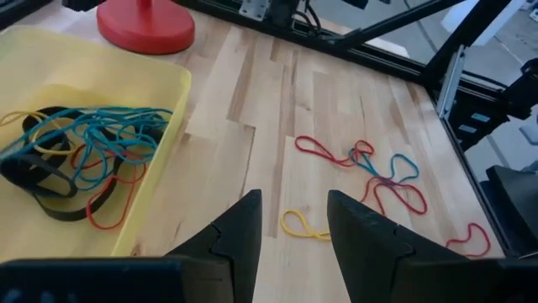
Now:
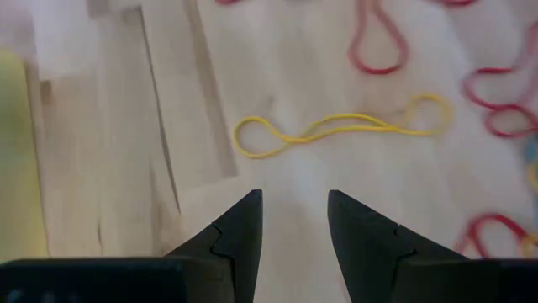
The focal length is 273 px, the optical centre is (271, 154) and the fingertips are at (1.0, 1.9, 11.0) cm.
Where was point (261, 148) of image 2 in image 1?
[294, 230]
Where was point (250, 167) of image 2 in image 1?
[284, 237]
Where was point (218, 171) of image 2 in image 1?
[267, 231]
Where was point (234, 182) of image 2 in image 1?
[273, 240]
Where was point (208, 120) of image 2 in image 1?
[270, 201]
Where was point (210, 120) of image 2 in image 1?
[271, 201]
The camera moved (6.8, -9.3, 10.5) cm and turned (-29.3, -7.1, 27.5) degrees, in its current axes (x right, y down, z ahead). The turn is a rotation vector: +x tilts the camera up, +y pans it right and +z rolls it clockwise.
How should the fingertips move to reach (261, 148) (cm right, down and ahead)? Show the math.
In image 1: (294, 230)
Lens distortion: small
With the camera's turn undone = (294, 230) rotated by (29.3, 7.1, -27.5) degrees = (328, 64)
Disparity in y = 64 - 148 = -84 px
Pixels from centre = 64 - 154 = -90 px
Depth = (focal length · move down - pixels from centre · move ahead) / disparity = (273 · (-9.3) - (-90) · 10.5) / (-84) = (-2538.9 - (-945)) / (-84) = -1593.9 / (-84) = 19.0 cm
Right of the camera = (x - centre x) · depth / focal length = (261 - 271) · 19.0 / 273 = -0.7 cm
Down from the camera = (y - centre y) · depth / focal length = (148 - 154) · 19.0 / 273 = -0.4 cm
Offset = (right, down, depth) - fingertips = (-0.7, -0.4, 19.0) - (1.0, 1.9, 11.0) = (-1.7, -2.3, 8.0) cm
Is that point where the fingertips would close? no
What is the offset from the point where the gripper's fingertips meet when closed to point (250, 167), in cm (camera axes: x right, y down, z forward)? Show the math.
In image 1: (284, 237)
Lens distortion: small
With the camera's turn undone = (284, 237) rotated by (29.3, 7.1, -27.5) degrees = (321, 75)
Disparity in y = 75 - 167 = -92 px
Pixels from centre = 75 - 154 = -79 px
Depth = (focal length · move down - pixels from centre · move ahead) / disparity = (273 · (-9.3) - (-79) · 10.5) / (-92) = (-2538.9 - (-829.5)) / (-92) = -1709.4 / (-92) = 18.6 cm
Right of the camera = (x - centre x) · depth / focal length = (250 - 271) · 18.6 / 273 = -1.4 cm
Down from the camera = (y - centre y) · depth / focal length = (167 - 154) · 18.6 / 273 = 0.9 cm
Offset = (right, down, depth) - fingertips = (-1.4, 0.9, 18.6) - (1.0, 1.9, 11.0) = (-2.4, -1.0, 7.6) cm
Is that point where the fingertips would close? no
